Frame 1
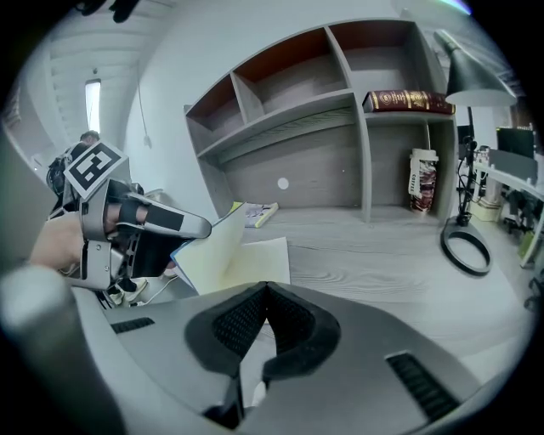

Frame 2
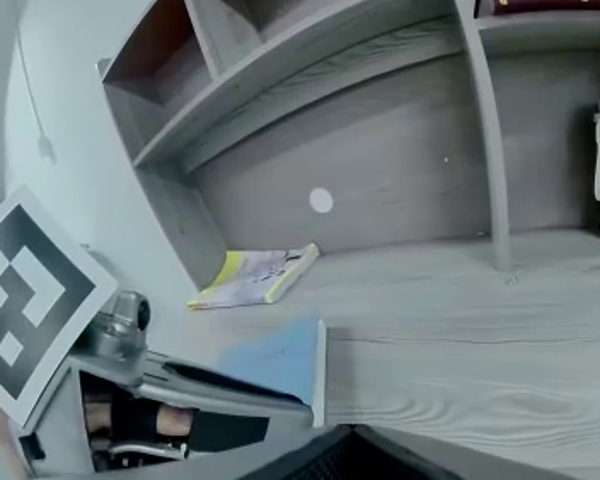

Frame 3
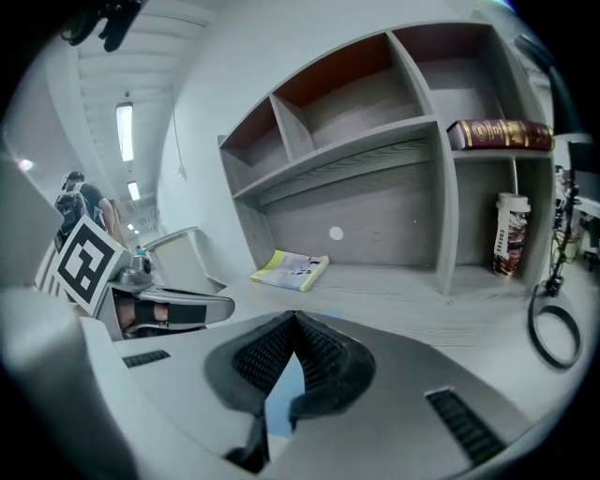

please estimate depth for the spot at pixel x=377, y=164 12 in.
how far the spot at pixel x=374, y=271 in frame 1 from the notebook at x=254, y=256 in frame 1 It comes to 10 in.
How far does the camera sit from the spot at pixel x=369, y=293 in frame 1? 6 in, roughly.
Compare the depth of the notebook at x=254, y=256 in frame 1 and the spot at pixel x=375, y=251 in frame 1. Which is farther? The notebook at x=254, y=256 in frame 1 is further away.
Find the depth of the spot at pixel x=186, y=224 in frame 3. That's 57 in.
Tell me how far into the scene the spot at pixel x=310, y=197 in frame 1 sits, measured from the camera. 19 in from the camera.
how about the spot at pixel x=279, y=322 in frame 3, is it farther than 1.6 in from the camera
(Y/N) Y.
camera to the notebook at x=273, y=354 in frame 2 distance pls About 11 in from the camera.
